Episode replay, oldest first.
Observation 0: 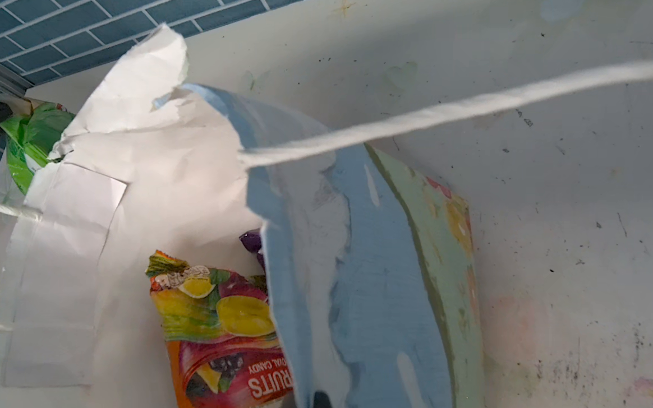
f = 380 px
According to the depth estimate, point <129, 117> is 178 mm from the camera.
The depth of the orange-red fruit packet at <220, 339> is 228 mm.
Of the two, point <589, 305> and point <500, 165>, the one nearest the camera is point <589, 305>.
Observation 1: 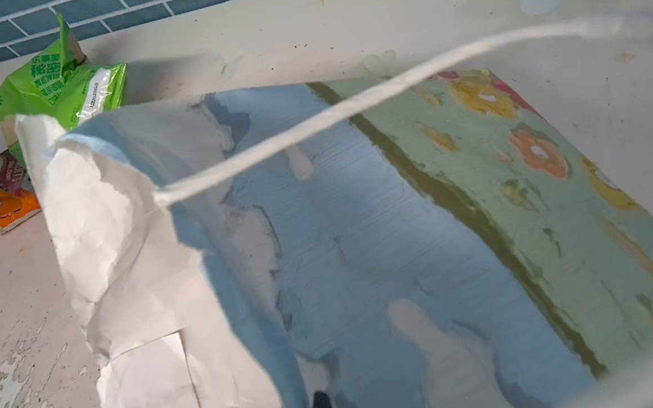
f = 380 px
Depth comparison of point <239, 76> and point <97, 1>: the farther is point <97, 1>.
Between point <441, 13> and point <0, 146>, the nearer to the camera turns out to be point <441, 13>.
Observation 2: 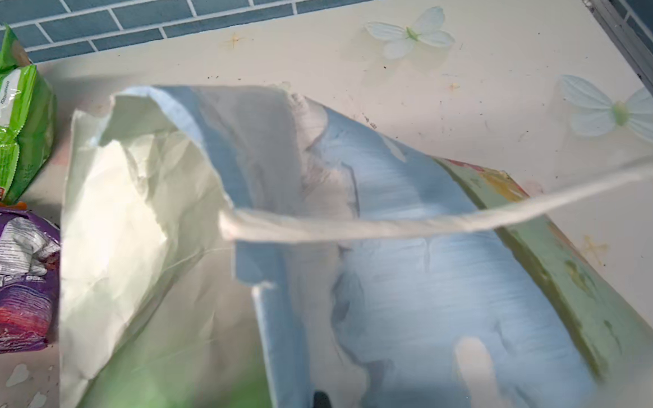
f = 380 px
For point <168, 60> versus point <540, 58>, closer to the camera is point <540, 58>.
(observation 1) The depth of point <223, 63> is 475 mm.
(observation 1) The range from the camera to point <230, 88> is 454 mm.
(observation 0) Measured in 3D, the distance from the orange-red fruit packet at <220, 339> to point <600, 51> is 407 mm.
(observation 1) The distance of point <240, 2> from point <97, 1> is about 236 mm.
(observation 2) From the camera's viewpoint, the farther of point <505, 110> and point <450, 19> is point <450, 19>.
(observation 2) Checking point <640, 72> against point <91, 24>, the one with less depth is point <640, 72>.
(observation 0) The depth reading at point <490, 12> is 422 mm.
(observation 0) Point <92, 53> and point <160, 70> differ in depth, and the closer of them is point <160, 70>.
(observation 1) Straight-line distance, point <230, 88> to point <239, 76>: 19 mm.
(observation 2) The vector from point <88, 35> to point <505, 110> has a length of 623 mm.
